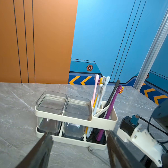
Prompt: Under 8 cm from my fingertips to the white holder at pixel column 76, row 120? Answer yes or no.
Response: No

